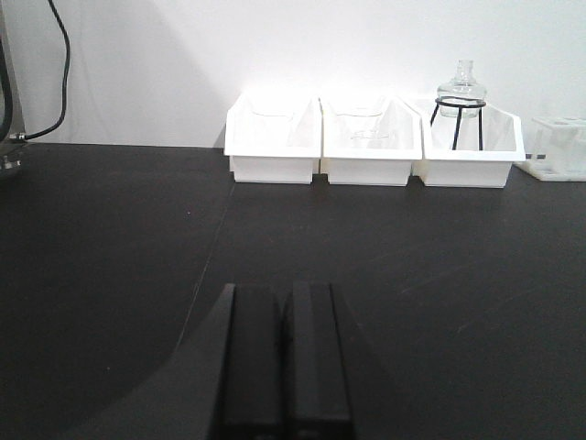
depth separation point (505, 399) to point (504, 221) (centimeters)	28.8
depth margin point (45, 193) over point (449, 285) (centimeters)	20.5
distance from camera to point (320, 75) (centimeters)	86.5
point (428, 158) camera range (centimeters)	69.6
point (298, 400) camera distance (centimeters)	7.5
